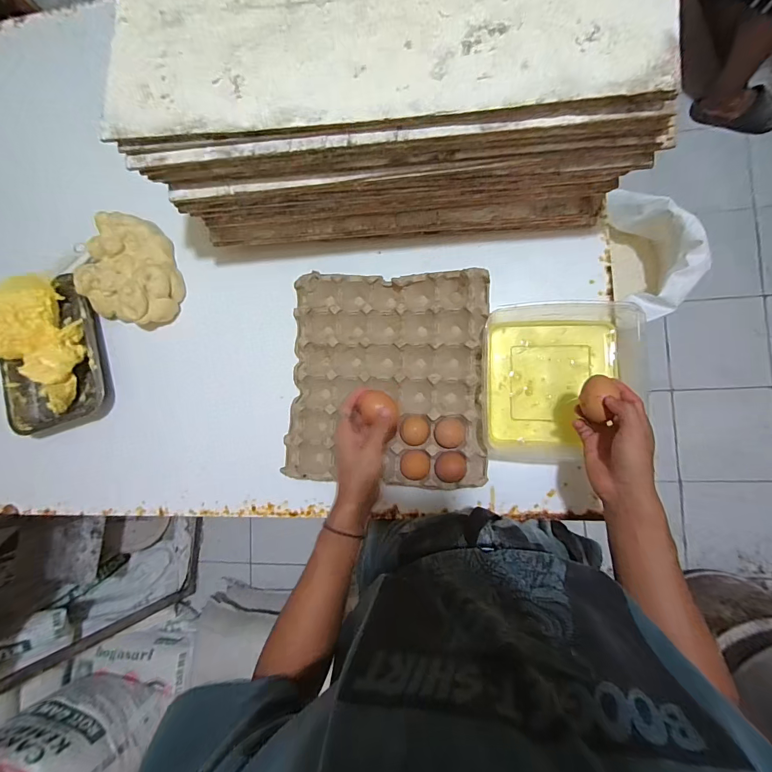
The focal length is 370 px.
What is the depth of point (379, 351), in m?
0.541
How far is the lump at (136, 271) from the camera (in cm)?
64.3
